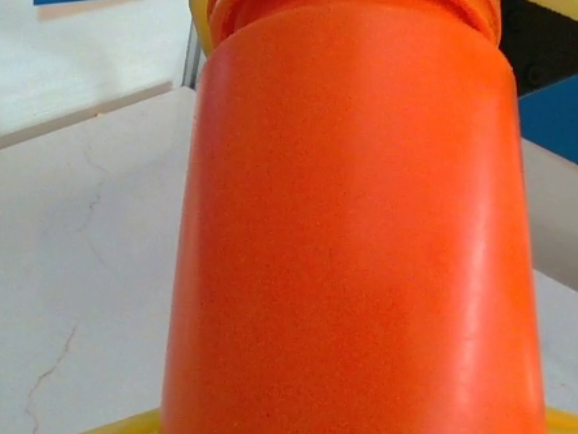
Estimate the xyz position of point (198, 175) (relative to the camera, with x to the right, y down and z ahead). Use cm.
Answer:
(-1.3, -0.6, 7.5)

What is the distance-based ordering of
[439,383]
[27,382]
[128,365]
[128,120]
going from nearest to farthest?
[439,383], [27,382], [128,365], [128,120]

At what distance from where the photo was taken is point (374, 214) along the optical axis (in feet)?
0.20

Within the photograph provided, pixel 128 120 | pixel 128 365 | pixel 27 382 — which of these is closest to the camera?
pixel 27 382

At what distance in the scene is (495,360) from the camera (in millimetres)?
58

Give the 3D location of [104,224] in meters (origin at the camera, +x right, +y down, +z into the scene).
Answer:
(-0.168, 0.008, 0.487)

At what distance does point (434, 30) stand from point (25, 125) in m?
0.59

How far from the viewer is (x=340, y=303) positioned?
0.06 meters

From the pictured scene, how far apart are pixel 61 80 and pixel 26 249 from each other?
0.23 metres

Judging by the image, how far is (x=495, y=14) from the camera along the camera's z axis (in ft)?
0.25

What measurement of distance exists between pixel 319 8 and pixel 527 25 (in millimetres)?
83

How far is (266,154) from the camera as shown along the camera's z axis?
0.07 meters

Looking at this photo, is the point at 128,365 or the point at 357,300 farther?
the point at 128,365

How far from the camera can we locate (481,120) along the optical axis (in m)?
0.07

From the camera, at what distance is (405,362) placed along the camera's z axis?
5.5 centimetres

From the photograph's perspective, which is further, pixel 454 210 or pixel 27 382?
pixel 27 382

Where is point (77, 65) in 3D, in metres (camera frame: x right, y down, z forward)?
(-0.235, -0.168, 0.600)

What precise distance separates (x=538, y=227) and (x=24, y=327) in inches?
23.51

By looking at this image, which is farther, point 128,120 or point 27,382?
point 128,120

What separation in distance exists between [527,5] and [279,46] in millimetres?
87

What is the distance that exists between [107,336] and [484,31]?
0.37 meters

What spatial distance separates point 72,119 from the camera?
2.045 ft

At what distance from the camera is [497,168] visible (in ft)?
0.22
